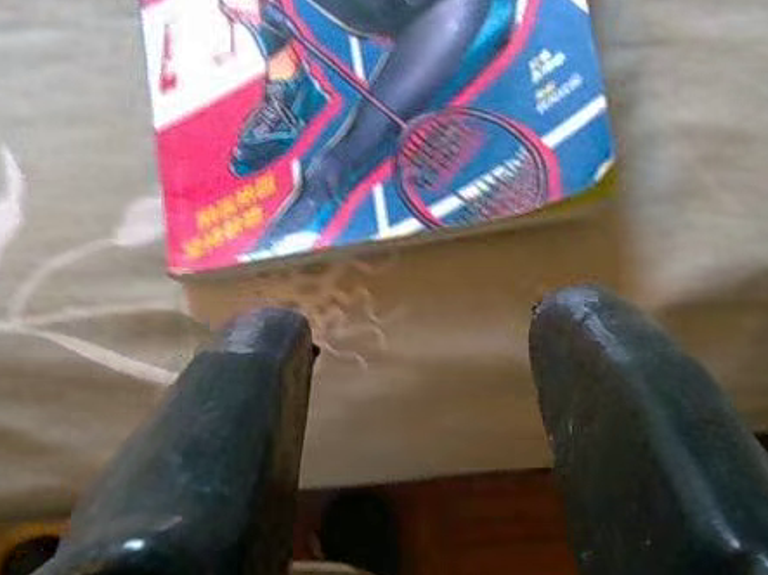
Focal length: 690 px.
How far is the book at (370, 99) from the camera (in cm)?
22.8
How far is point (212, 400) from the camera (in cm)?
6.7
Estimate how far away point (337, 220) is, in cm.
22.2
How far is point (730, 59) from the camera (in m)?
0.228
